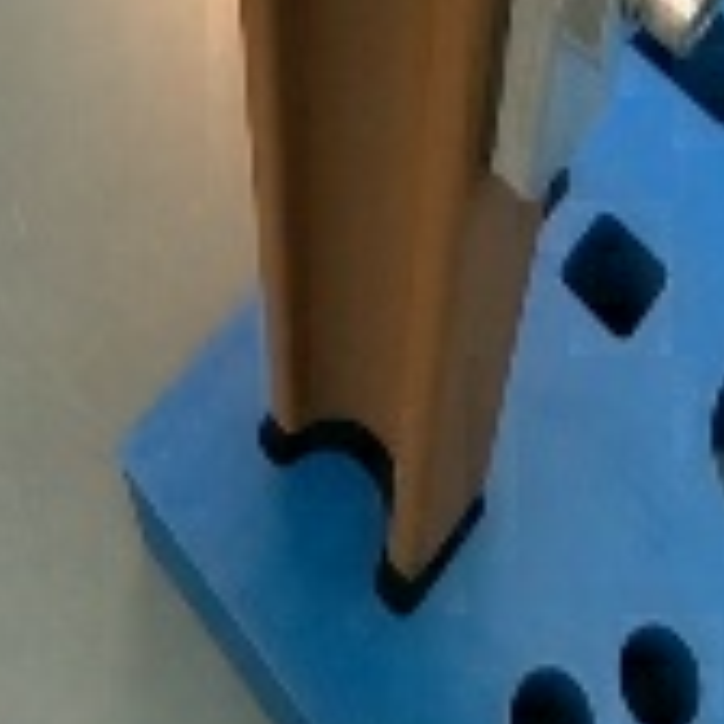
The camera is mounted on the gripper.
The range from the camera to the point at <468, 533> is 243 mm.
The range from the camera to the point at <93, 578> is 289 mm.
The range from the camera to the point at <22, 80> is 345 mm.
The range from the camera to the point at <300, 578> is 240 mm.
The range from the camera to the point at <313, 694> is 232 mm.
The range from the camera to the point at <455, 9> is 109 mm.
